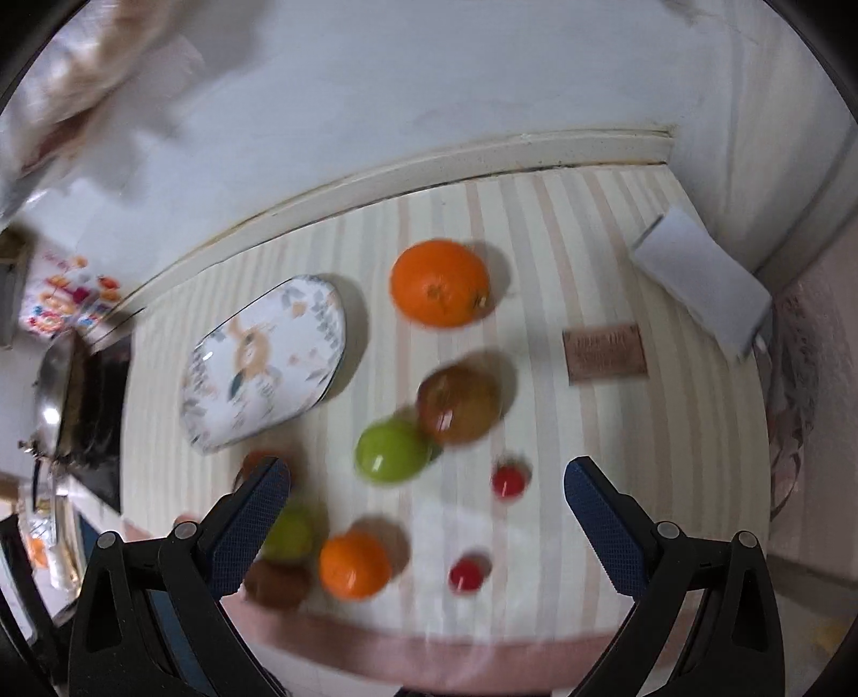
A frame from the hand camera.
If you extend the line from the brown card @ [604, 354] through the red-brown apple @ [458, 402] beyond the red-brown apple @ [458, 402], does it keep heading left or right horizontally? Left
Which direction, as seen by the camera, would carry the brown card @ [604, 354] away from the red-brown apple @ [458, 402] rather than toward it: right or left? Right
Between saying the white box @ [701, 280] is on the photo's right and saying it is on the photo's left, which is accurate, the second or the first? The first
